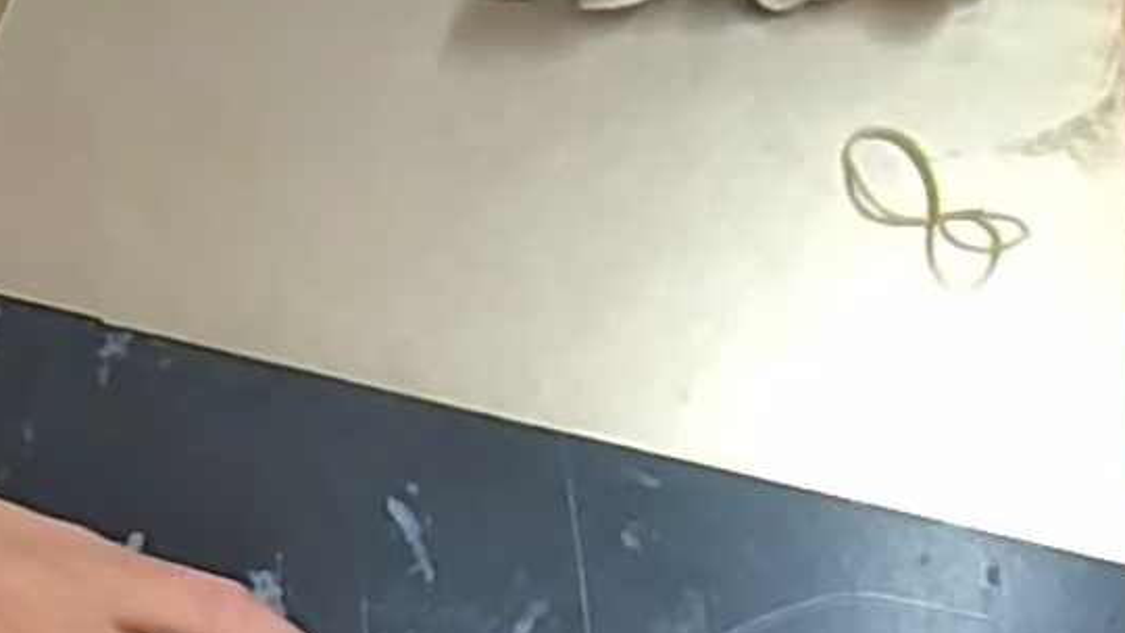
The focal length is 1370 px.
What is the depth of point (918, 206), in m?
0.341
